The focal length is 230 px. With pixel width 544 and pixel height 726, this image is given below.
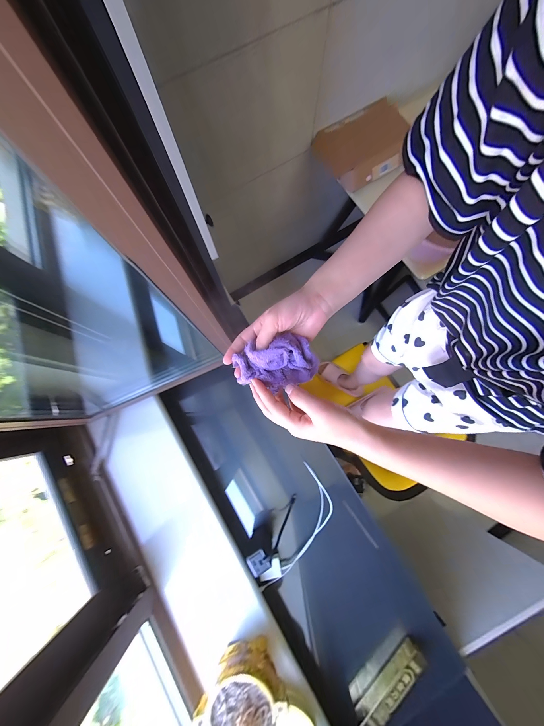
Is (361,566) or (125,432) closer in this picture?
(125,432)

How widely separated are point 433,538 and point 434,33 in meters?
2.284

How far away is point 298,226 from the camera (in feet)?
5.529

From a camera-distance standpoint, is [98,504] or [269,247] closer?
[98,504]

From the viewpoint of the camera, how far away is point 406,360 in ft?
1.886

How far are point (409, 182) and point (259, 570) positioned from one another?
0.838m

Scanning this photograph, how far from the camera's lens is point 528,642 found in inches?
29.27

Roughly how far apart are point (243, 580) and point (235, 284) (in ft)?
5.524

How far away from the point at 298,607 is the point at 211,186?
2057 mm

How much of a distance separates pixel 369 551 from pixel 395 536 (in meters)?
0.169

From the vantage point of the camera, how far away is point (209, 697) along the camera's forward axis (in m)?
0.508

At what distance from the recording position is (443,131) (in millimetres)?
229

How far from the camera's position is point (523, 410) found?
1.294 ft

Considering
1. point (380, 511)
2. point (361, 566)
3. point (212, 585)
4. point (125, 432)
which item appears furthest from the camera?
point (380, 511)

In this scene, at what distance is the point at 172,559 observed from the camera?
2.722 feet

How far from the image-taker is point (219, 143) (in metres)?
1.064

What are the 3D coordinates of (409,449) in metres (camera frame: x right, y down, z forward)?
(0.155, 0.097, 0.264)

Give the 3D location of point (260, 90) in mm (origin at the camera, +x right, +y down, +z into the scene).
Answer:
(-47, -1098, 949)

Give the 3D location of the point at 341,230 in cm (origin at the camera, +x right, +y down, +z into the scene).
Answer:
(52.7, -100.2, 177.5)

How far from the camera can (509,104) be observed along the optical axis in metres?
0.174

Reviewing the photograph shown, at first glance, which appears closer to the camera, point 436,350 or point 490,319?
point 490,319

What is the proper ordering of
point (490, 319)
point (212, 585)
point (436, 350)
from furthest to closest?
1. point (212, 585)
2. point (436, 350)
3. point (490, 319)

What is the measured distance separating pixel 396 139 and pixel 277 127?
548 mm
